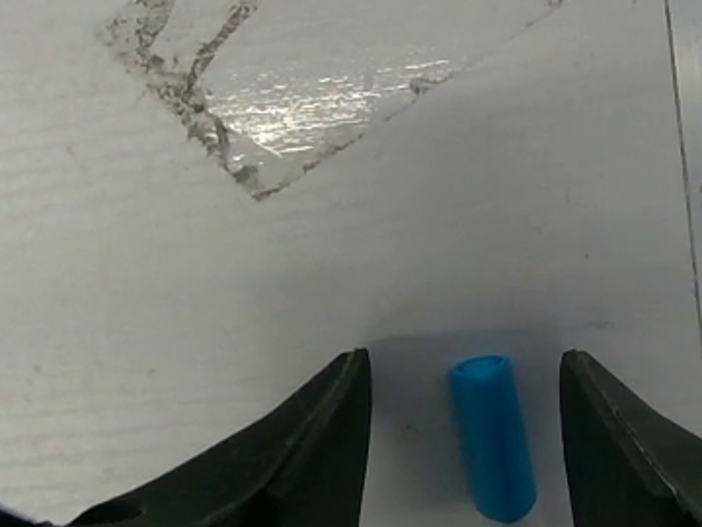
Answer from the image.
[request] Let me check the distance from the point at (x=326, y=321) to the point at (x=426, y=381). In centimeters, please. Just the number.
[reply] 2.3
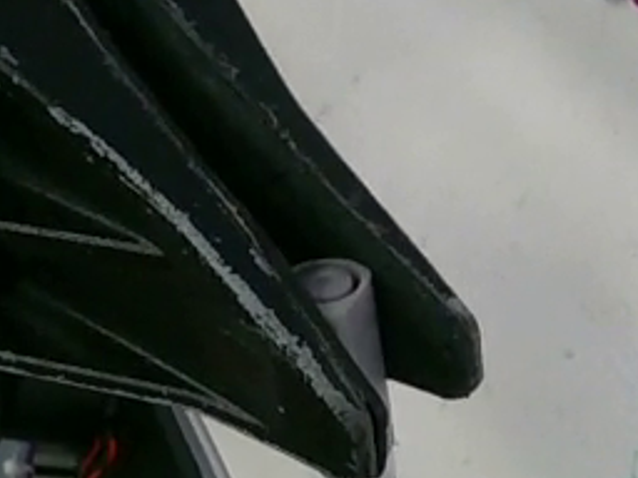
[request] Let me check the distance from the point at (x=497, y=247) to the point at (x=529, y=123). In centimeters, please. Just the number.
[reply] 4.8
